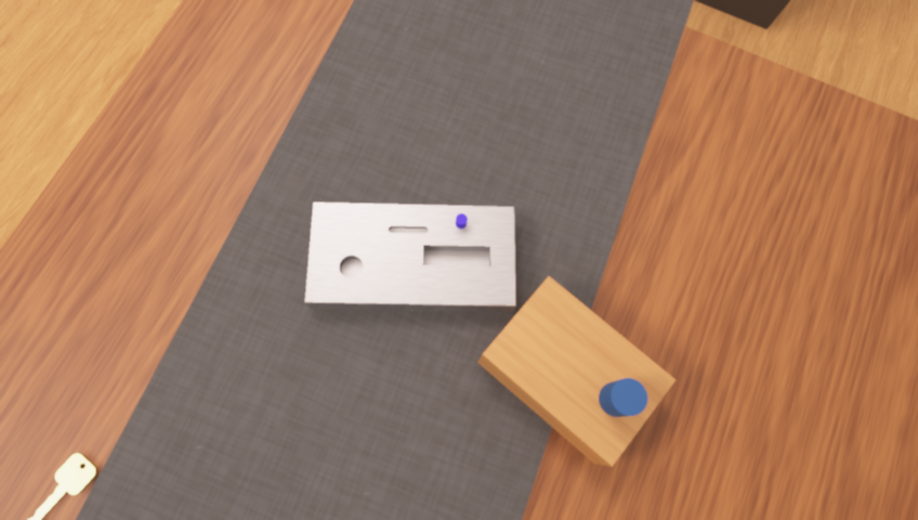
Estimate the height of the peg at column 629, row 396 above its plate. approximately 1.1 inches
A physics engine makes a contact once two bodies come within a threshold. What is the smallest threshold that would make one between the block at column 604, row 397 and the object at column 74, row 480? approximately 10.4 inches
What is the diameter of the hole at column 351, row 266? approximately 0.7 inches
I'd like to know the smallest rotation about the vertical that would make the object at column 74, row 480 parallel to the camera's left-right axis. approximately 52 deg
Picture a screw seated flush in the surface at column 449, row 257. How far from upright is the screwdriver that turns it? approximately 0 deg
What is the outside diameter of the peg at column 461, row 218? approximately 0.3 inches
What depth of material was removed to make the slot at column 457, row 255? approximately 0.5 inches
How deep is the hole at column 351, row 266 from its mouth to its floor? approximately 0.4 inches
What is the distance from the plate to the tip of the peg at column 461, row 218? approximately 0.4 inches
